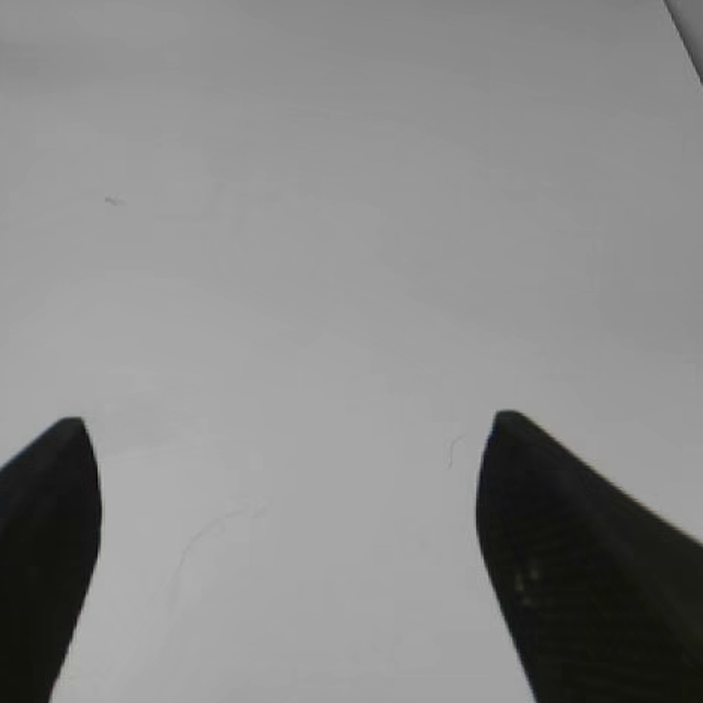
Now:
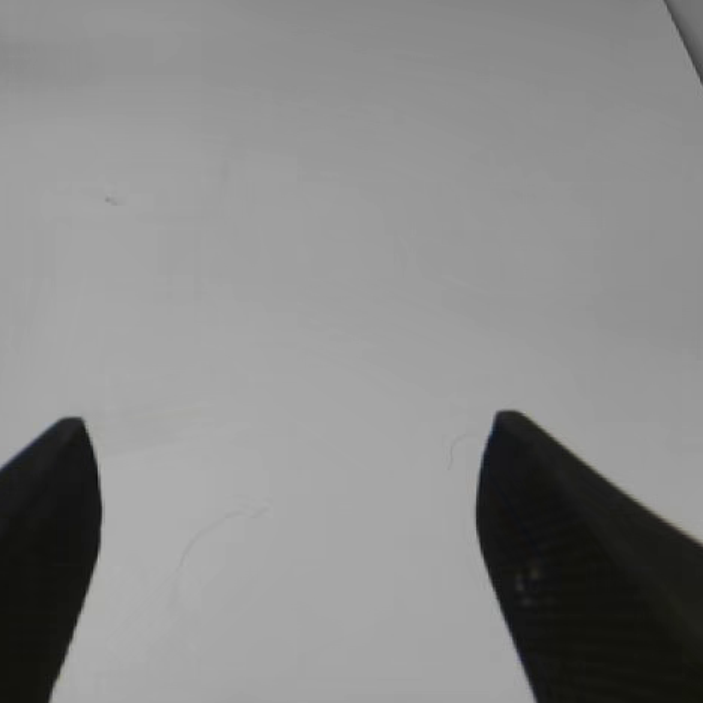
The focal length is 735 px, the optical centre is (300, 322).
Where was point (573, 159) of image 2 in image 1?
[572, 160]
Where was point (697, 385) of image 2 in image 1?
[696, 386]
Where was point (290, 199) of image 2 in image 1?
[289, 199]
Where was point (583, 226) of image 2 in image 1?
[582, 226]
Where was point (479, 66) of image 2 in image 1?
[479, 67]
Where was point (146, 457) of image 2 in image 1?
[144, 457]
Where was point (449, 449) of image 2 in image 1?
[448, 450]
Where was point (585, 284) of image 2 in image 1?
[584, 285]
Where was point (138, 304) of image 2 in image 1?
[137, 304]
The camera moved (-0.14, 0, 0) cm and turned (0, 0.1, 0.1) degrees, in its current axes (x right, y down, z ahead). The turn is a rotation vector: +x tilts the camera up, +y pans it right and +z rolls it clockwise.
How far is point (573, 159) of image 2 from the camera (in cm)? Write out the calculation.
Same point in image 1: (572, 160)
Lens distortion: small
Without the rotation = (572, 160) rotated by (0, -0.1, -0.1) degrees = (570, 160)
Parallax in x = 570 − 573 = -3 px, too small to triangulate
Depth by eye ≈ 48.6 cm
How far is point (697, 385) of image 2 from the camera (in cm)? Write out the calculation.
Same point in image 1: (696, 386)
Lens distortion: small
Without the rotation = (696, 386) rotated by (0, -0.1, -0.1) degrees = (694, 385)
Parallax in x = 694 − 697 = -3 px, too small to triangulate
Depth by eye ≈ 38.3 cm
